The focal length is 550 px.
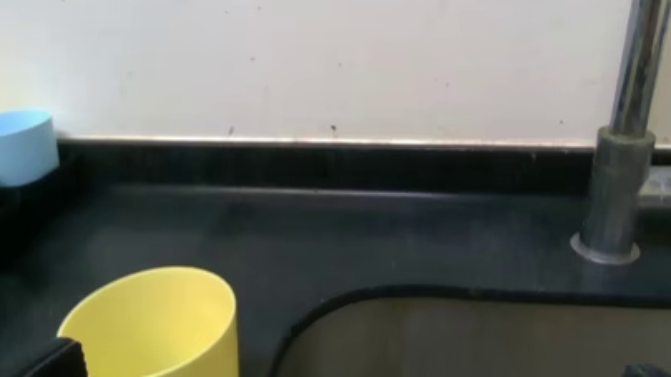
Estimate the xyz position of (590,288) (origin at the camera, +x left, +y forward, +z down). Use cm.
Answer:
(-17.5, 36.7, 6.8)

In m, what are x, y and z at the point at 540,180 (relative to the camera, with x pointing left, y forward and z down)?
(-0.181, 0.474, -0.007)

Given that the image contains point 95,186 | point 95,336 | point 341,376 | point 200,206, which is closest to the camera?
point 95,336

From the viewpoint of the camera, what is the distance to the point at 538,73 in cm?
45.2

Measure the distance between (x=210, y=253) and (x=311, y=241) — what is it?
0.265ft

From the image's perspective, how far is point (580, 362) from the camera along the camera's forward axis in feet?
1.194

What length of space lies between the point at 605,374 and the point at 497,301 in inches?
3.55

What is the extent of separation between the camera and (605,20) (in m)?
0.428

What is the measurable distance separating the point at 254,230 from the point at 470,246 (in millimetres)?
178

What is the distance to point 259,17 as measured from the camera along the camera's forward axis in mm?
468

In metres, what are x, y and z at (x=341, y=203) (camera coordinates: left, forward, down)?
(-0.006, 0.492, 0.013)

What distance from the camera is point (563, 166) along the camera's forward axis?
1.527 ft

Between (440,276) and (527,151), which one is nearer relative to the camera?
(440,276)

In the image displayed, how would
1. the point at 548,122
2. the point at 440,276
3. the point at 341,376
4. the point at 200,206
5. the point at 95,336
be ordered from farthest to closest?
1. the point at 200,206
2. the point at 548,122
3. the point at 440,276
4. the point at 341,376
5. the point at 95,336

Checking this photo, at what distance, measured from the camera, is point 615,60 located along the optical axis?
439mm

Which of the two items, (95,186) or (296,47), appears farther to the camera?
(95,186)

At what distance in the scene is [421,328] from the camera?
1.202 ft

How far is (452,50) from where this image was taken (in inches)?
17.91

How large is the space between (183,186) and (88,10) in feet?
0.589

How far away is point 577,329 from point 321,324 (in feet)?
0.568

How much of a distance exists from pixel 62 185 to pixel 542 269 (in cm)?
43.1

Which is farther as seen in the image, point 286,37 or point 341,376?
point 286,37

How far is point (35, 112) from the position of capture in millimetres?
529
